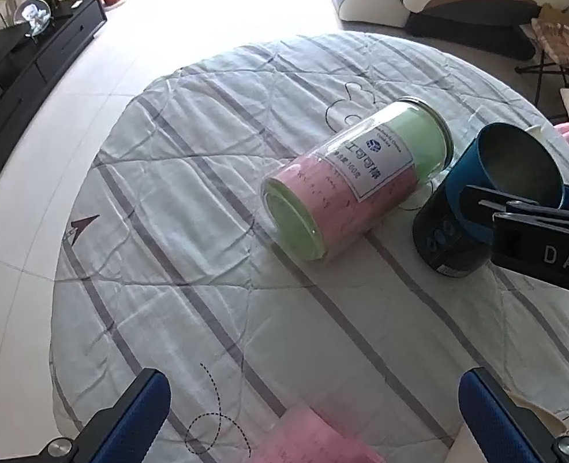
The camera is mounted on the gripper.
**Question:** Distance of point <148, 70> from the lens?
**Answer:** 132.7 cm

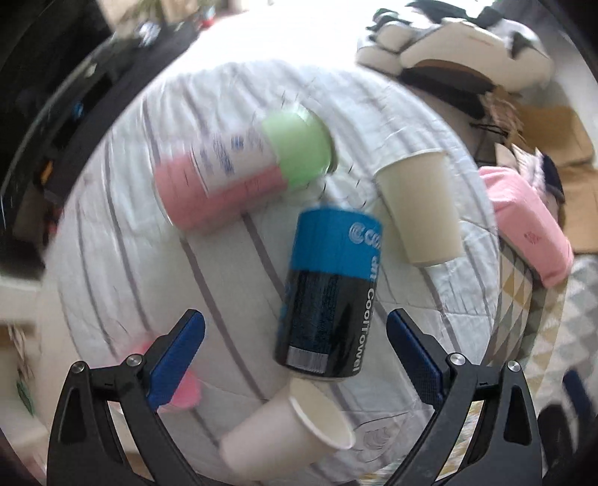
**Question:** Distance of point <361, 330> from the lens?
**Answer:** 13.3 cm

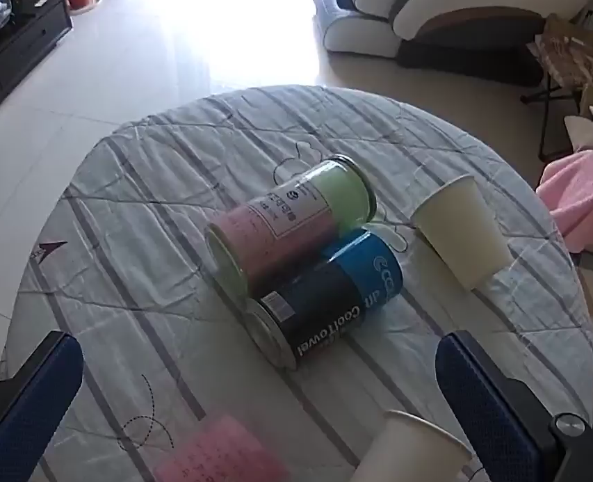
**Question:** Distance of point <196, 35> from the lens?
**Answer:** 172.3 cm

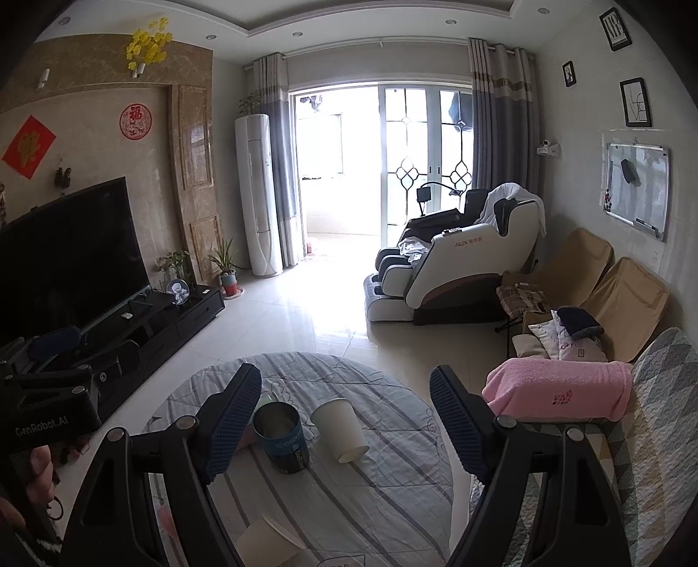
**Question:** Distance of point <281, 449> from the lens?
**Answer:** 30.4 cm

